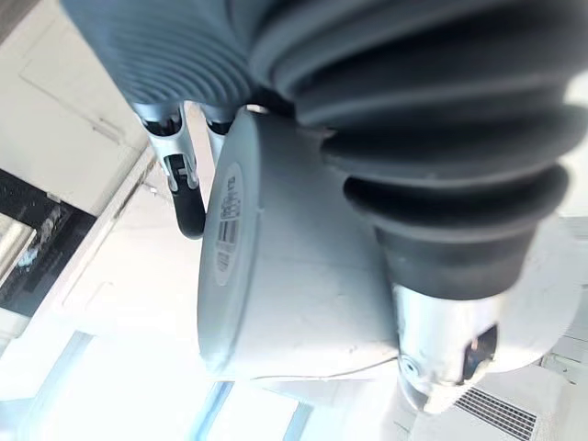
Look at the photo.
How far from the camera would you say the cup seen at <294, 275> is (cm)?
=> 7.6
How far is the surface at <564, 266> from where the picture was taken (cm)?
=> 9.3
camera to the surface at <380, 211> distance pls
Use cm.
=> 6.0
distance from camera to the surface at <460, 378> (cm)?
=> 8.1
By what amount is the surface at <25, 243> deeper than the surface at <330, 262> (cm)?
=> 116.0
How far into the scene is the surface at <499, 260>, counting from the camera (cm)?
=> 6.4
Estimate how far from the lens the surface at <7, 268> is. Use cm.
=> 122.2
